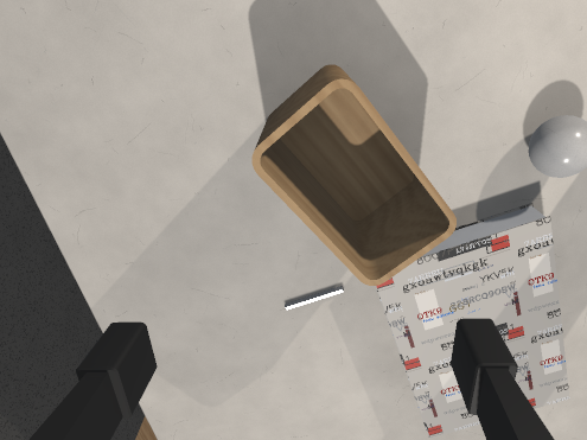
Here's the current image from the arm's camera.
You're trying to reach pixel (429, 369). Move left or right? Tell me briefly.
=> Right, judging by the image.
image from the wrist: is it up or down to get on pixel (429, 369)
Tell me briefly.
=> I'd say down.
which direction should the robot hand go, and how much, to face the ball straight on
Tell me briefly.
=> Correction is 6.4 inches to the right and 0.8 inches up.
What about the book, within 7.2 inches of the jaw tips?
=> no
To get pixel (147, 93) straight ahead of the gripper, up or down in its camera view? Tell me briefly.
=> Nudge it up.
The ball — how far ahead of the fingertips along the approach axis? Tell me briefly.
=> The ball: 6.6 inches.
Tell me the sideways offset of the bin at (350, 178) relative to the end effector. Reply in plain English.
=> 0.9 inches to the right to line up with the bin.
